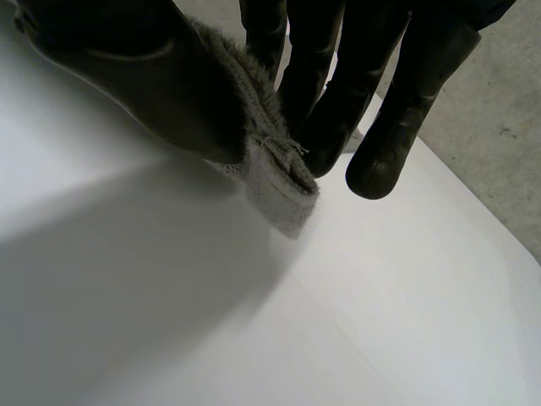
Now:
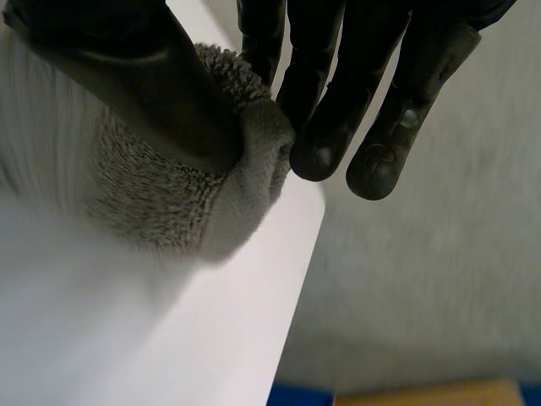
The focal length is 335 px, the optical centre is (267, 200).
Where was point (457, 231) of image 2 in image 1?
out of view
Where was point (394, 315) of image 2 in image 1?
out of view
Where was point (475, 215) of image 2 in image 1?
out of view
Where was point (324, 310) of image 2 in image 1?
out of view
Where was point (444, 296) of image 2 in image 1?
out of view
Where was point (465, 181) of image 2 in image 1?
out of view
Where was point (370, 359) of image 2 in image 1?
out of view
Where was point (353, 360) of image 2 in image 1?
out of view
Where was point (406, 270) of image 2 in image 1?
out of view
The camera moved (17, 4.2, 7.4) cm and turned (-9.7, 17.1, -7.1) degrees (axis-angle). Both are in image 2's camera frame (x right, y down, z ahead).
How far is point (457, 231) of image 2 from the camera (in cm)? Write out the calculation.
Same point in image 1: out of view, so can't triangulate
Depth: about 60.8 cm
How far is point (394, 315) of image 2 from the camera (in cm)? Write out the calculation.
Same point in image 1: out of view, so can't triangulate
Depth: about 73.4 cm
